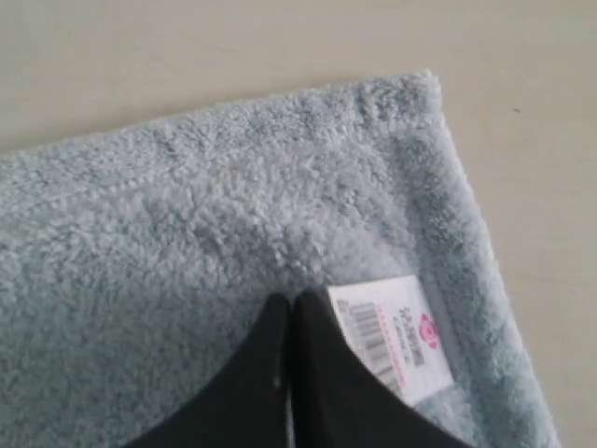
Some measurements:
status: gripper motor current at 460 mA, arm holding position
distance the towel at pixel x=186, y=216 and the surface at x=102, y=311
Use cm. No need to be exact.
3 cm
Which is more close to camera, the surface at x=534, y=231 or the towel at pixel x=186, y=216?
The towel at pixel x=186, y=216
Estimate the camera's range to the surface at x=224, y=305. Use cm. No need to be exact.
12 cm
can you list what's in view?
there's a fluffy grey-blue cloth, a white printed tag, a pale flat surface and part of a dark gripper.
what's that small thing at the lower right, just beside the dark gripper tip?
a white tag with pink and grey printing
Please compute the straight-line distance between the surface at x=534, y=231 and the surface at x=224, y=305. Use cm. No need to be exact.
10 cm
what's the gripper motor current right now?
the gripper motor current is 460 mA.
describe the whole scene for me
a soft, grey-blue fabric item with a thick hemmed edge is lying on a pale, plain surface. a white tag with pink and grey printing sits near its right edge, and the dark gripper pokes in from the bottom of the picture.
